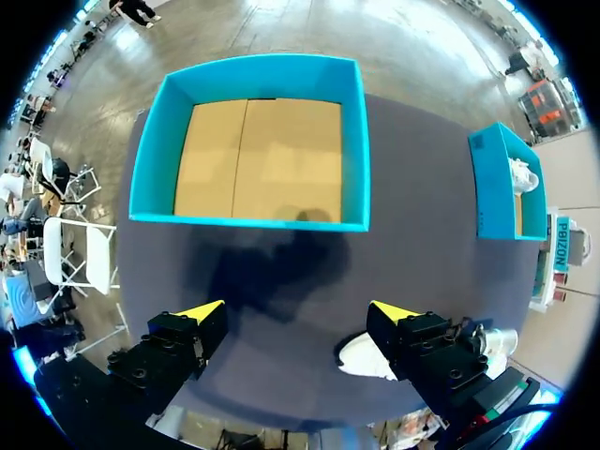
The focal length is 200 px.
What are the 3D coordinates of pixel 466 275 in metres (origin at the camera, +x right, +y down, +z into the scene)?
(0.454, 0.123, 0.383)

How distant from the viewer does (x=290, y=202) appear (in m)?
0.376

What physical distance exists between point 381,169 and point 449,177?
0.206m

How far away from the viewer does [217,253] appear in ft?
1.245

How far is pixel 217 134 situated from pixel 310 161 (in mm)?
214

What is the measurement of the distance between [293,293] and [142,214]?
1.073 ft

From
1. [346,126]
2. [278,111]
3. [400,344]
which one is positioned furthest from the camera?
[278,111]

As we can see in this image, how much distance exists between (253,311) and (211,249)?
0.155 m

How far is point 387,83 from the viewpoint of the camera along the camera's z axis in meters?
0.379

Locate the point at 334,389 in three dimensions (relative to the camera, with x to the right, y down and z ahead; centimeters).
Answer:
(9.2, 41.2, 38.3)

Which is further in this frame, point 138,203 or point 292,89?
point 292,89

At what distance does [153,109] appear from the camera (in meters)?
0.241

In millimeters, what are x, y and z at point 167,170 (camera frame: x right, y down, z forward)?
(-273, -124, 334)

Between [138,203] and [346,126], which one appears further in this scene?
[346,126]

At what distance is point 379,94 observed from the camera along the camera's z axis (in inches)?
14.91

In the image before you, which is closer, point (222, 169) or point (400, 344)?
point (400, 344)

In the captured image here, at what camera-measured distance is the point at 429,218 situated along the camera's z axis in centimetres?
38.2

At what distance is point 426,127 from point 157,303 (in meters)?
0.813

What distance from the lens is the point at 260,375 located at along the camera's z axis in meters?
0.382

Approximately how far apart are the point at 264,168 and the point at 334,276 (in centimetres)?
25.4

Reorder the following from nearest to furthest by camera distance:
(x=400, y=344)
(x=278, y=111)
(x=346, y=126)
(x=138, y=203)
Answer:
(x=400, y=344), (x=138, y=203), (x=346, y=126), (x=278, y=111)

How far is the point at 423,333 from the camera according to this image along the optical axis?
64 millimetres

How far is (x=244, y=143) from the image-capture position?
1.230ft
